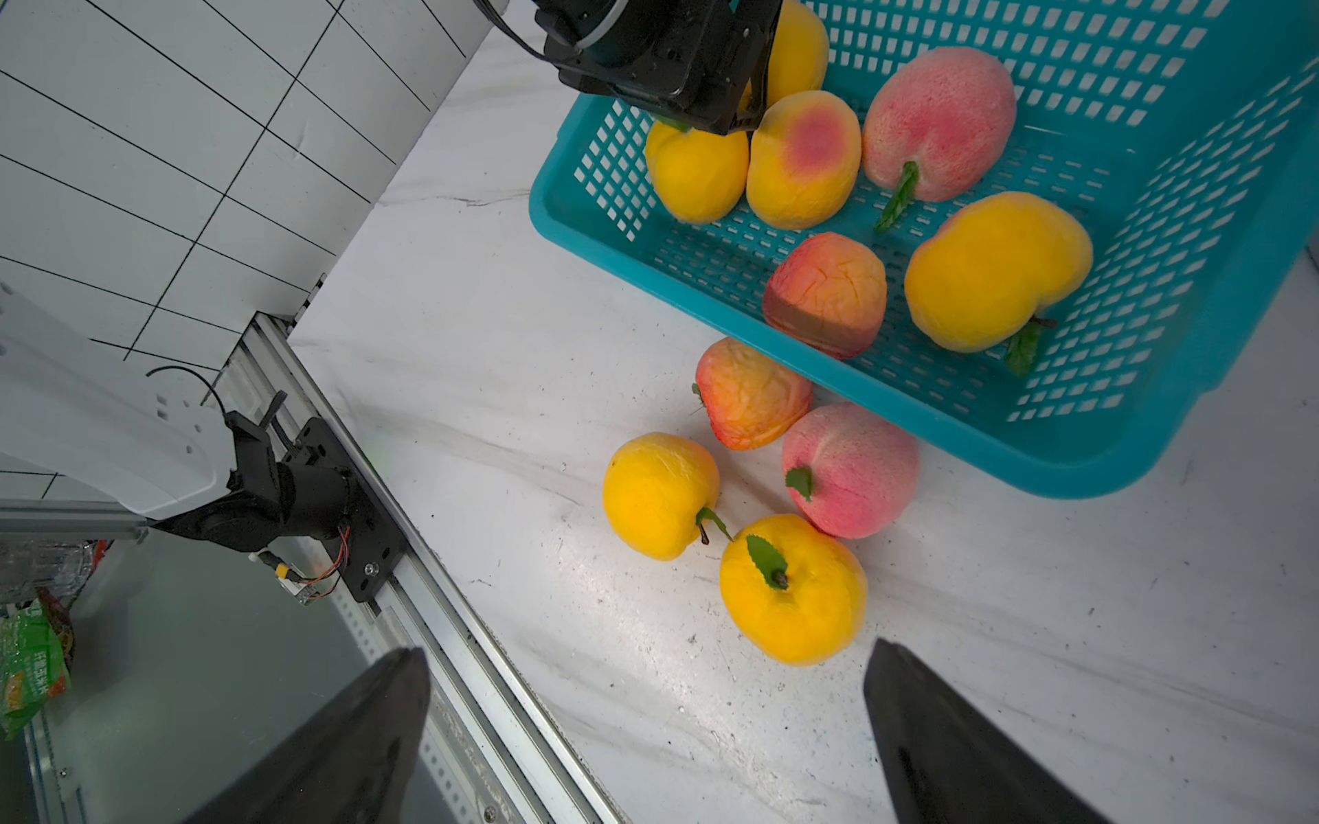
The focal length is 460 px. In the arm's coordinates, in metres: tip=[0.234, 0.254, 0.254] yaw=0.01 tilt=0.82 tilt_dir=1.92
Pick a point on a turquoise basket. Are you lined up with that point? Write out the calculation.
Turquoise basket: pixel (1165, 139)
Where the gripper would land if lowered straight down: (753, 606)
Gap right in the image: about 0.244 m
Gap up in the image: about 0.241 m
Image right, in the arm's axes = (cos(yaw), sin(yaw)) = (cos(0.01), sin(0.01)) = (1.000, 0.010)
Image up, in the arm's axes = (-sin(yaw), cos(yaw)) = (-0.010, 1.000)
Move = gap right * image right + gap up * image up = 0.244 * (1.000, 0.010) + 0.241 * (-0.010, 1.000) = (0.242, 0.243) m
Target = tip + move = (0.234, 0.254) + (0.242, 0.243) = (0.476, 0.497) m
Length of the move = sqrt(0.242^2 + 0.243^2) = 0.343 m
Lined up (within 0.02 m)? 0.343 >= 0.02, so no
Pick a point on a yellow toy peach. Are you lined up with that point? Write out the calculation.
Yellow toy peach: pixel (826, 293)
Where the gripper would land if lowered straight down: (753, 606)
Gap right in the image: about 0.055 m
Gap up in the image: about 0.164 m
Image right, in the arm's axes = (cos(yaw), sin(yaw)) = (cos(0.01), sin(0.01)) = (1.000, 0.010)
Image up, in the arm's axes = (-sin(yaw), cos(yaw)) = (-0.010, 1.000)
Move = gap right * image right + gap up * image up = 0.055 * (1.000, 0.010) + 0.164 * (-0.010, 1.000) = (0.053, 0.165) m
Target = tip + move = (0.234, 0.254) + (0.053, 0.165) = (0.287, 0.419) m
Length of the move = sqrt(0.053^2 + 0.165^2) = 0.173 m
Lined up (within 0.02 m)? 0.173 >= 0.02, so no
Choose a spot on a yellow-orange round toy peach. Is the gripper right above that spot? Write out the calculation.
Yellow-orange round toy peach: pixel (808, 135)
Where the gripper would land if lowered straight down: (753, 606)
Gap right in the image: about 0.054 m
Gap up in the image: about 0.263 m
Image right, in the arm's axes = (cos(yaw), sin(yaw)) = (cos(0.01), sin(0.01)) = (1.000, 0.010)
Image up, in the arm's axes = (-sin(yaw), cos(yaw)) = (-0.010, 1.000)
Move = gap right * image right + gap up * image up = 0.054 * (1.000, 0.010) + 0.263 * (-0.010, 1.000) = (0.051, 0.264) m
Target = tip + move = (0.234, 0.254) + (0.051, 0.264) = (0.285, 0.518) m
Length of the move = sqrt(0.051^2 + 0.264^2) = 0.269 m
Lined up (within 0.02 m)? 0.269 >= 0.02, so no
